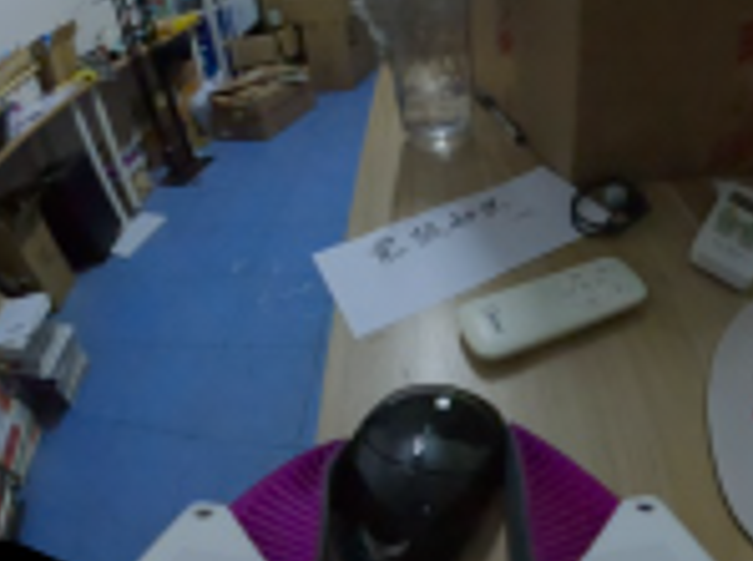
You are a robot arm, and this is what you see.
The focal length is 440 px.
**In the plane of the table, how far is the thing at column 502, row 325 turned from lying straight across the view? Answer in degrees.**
about 14 degrees

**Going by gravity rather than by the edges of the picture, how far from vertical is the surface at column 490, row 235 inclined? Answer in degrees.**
about 89 degrees

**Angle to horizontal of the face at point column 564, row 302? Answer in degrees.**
about 1 degree

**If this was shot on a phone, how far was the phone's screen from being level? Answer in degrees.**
about 48 degrees

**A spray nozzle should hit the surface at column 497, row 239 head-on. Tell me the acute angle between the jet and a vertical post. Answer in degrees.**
about 0 degrees

